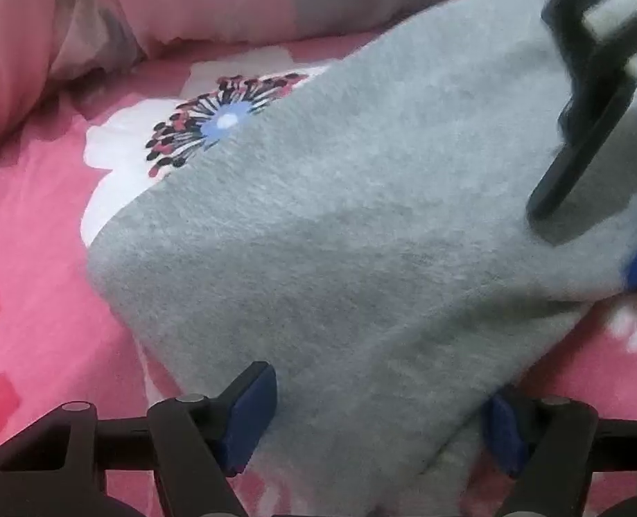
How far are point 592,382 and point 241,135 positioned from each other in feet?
0.707

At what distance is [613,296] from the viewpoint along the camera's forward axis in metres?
0.178

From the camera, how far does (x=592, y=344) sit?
0.169 m

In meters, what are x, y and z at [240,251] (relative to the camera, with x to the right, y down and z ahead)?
(-0.033, -0.003, 0.218)

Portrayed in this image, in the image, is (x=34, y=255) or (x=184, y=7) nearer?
(x=34, y=255)

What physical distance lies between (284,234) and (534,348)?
112 millimetres

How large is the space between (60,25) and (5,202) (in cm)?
16.5

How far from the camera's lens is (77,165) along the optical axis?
38.7cm

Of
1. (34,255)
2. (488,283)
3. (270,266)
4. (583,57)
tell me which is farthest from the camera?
(34,255)

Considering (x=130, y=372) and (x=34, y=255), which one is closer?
(x=130, y=372)

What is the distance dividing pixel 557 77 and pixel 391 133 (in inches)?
4.00

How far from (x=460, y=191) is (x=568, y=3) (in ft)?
0.331

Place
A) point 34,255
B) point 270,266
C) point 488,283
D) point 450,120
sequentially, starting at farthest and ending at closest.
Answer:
point 34,255, point 450,120, point 270,266, point 488,283

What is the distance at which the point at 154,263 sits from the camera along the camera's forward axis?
0.741 ft

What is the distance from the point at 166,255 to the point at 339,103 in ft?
0.457

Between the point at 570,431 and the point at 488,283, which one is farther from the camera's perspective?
the point at 488,283

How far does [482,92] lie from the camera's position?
27.1 centimetres

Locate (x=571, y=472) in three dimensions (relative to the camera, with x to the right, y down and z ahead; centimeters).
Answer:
(3.9, 3.4, 7.1)

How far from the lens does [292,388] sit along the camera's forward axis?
0.530 feet

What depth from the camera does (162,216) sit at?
0.248 meters

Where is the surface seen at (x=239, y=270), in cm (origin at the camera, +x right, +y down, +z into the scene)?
(-3.2, 0.5, 20.7)

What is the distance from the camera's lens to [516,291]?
165 millimetres

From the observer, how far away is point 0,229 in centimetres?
36.5
